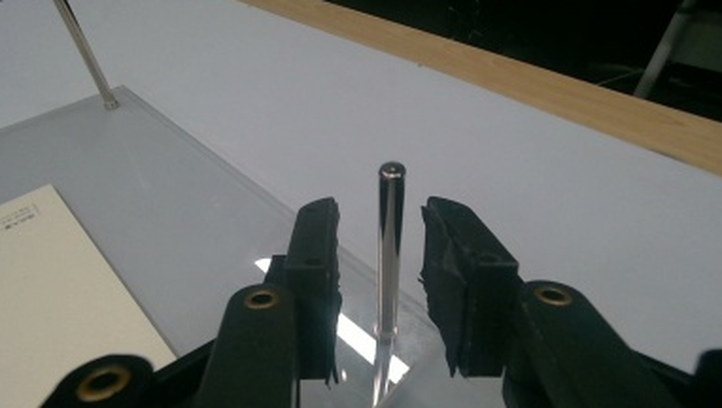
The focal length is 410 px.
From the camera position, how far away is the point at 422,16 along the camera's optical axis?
145.5 centimetres

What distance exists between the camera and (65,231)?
0.555 ft

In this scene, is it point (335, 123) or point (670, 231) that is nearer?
point (670, 231)

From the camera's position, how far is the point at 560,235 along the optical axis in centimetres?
17.4

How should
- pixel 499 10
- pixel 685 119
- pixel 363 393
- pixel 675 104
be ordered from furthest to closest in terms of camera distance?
pixel 499 10, pixel 675 104, pixel 685 119, pixel 363 393

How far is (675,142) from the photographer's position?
0.847 ft

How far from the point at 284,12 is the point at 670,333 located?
415 mm

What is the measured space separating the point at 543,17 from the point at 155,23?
5.188 ft

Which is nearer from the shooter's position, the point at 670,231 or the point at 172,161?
the point at 670,231

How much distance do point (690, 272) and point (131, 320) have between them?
208 mm

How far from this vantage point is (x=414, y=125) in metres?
0.233

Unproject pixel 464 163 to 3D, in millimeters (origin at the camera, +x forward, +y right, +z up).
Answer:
(209, 52, 20)

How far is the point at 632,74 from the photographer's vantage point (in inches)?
63.91

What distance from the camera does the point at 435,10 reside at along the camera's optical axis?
1.444 meters

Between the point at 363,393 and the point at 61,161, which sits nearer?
the point at 363,393

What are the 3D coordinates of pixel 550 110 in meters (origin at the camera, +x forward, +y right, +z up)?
(0.285, 0.129, 0.064)

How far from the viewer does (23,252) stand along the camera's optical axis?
0.161m

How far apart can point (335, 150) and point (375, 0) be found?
1.383 meters

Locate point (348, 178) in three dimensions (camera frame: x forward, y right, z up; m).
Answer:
(0.199, -0.006, 0.012)

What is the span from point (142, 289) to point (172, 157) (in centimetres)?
8.4

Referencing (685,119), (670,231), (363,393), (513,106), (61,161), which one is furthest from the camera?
(685,119)

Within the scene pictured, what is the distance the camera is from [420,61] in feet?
1.110

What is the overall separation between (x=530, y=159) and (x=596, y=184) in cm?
3.2
